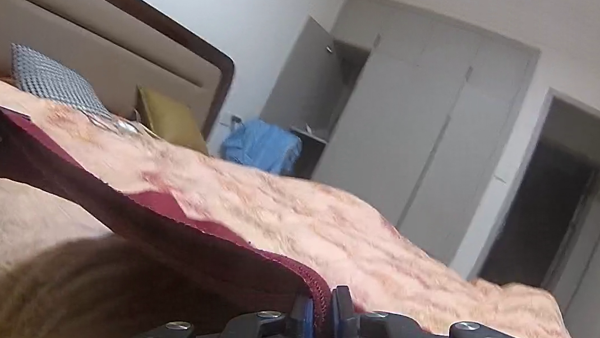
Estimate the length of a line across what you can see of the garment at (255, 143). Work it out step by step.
Actual size ≈ 55.5 cm
Endpoints: (227, 135), (297, 156)
Apparent size = sqrt((297 - 227)^2 + (156 - 135)^2) = 73 px
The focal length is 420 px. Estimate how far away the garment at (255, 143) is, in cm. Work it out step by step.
Distance from the camera = focal length * actual size / apparent size = 420 * 55.5 / 73 = 319.3 cm
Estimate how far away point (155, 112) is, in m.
1.906
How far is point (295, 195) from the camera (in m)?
1.727
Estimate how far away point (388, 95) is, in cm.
335.6
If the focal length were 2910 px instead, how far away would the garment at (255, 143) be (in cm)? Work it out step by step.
Distance from the camera = focal length * actual size / apparent size = 2910 * 55.5 / 73 = 2212.4 cm
